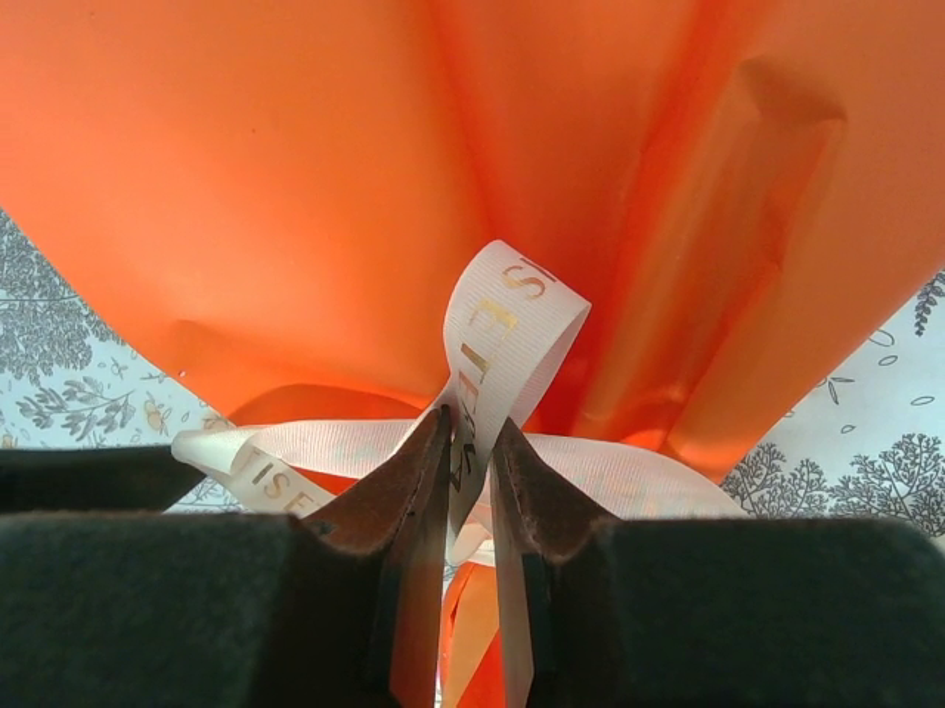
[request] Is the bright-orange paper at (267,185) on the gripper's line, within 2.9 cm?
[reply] Nope
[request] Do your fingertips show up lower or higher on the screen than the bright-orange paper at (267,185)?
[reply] The fingertips are lower in the picture.
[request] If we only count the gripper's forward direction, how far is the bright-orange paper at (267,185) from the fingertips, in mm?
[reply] The bright-orange paper at (267,185) is 19 mm ahead.
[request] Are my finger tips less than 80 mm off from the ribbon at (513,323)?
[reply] Yep
